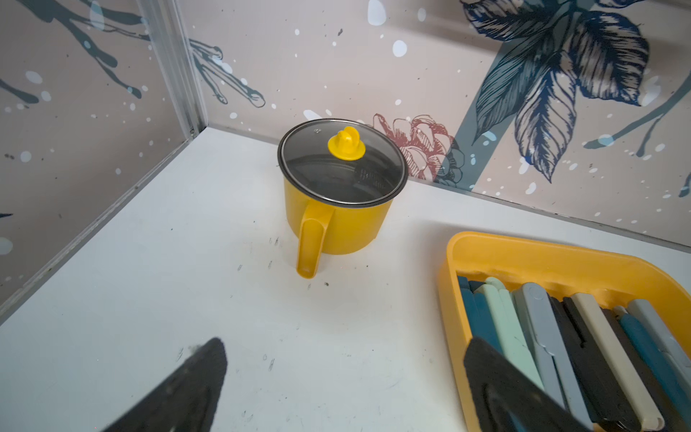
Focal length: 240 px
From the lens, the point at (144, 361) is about 25.3 cm away.
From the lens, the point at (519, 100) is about 42.3 cm away.
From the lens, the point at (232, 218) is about 38.2 cm away.
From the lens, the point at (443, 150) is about 50.6 cm away.
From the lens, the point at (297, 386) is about 26.1 cm away.
